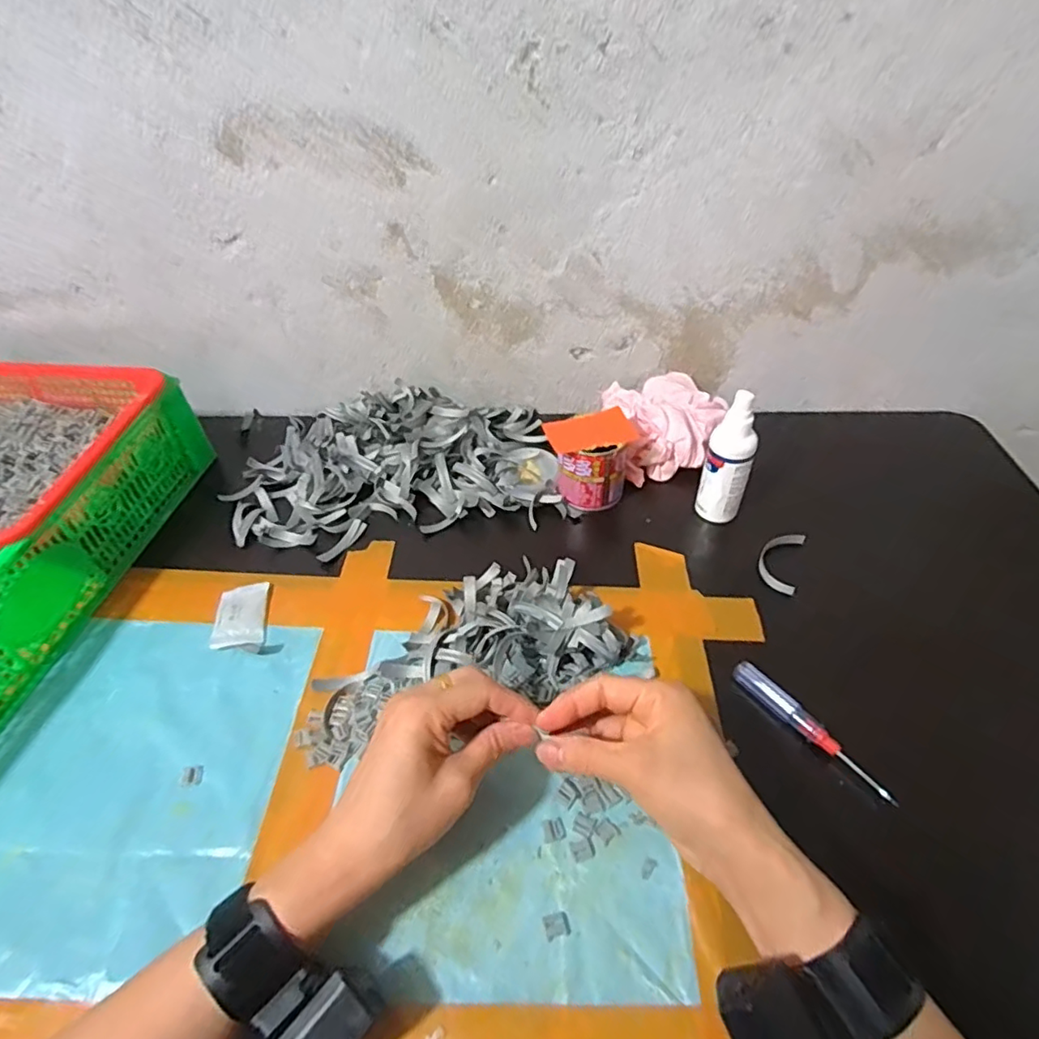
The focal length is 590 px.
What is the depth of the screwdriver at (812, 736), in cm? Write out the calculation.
Opposite edges: (735, 666), (897, 805)
Physical size across the view ≈ 14.8 cm
Apparent size = √((897 - 735)² + (805 - 666)²) = 213 px
Depth = focal length · physical size / apparent size = 590 · 14.8 / 213 = 41.0 cm
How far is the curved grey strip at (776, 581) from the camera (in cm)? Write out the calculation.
Opposite edges: (793, 533), (780, 595)
Physical size across the view ≈ 5.5 cm
Apparent size = √((793 - 780)² + (595 - 533)²) = 63 px
Depth = focal length · physical size / apparent size = 590 · 5.5 / 63 = 51.5 cm
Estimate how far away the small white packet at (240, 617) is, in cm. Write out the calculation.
Opposite edges: (254, 583), (254, 653)
Physical size across the view ≈ 5.8 cm
Apparent size = 653 - 583 = 70 px
Depth = focal length · physical size / apparent size = 590 · 5.8 / 70 = 48.9 cm
